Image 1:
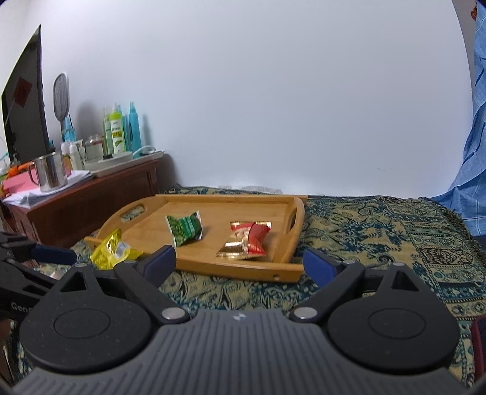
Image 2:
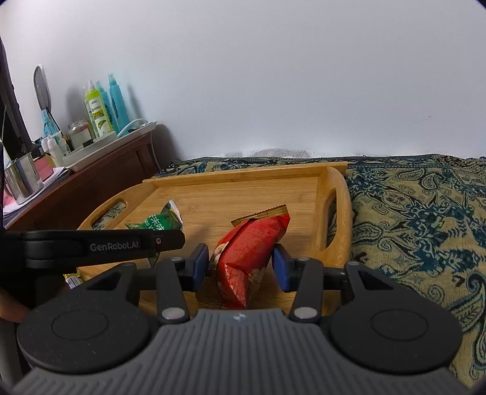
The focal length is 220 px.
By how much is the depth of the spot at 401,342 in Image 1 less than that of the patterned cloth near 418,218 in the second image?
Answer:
14.8 centimetres
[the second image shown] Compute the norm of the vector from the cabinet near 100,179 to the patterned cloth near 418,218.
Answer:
~57.9 centimetres
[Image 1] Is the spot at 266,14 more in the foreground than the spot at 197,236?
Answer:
no
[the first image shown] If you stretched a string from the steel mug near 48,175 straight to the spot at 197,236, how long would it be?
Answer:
~43.2 centimetres
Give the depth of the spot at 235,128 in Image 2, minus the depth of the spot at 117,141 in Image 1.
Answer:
-15.9 centimetres
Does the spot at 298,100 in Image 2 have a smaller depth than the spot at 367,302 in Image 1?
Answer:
no
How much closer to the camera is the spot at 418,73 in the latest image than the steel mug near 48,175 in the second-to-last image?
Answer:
13.3 centimetres
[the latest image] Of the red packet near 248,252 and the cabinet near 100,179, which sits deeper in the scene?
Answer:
the cabinet
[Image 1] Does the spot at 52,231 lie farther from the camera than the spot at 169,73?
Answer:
no
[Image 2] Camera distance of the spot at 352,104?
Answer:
~38.4 centimetres
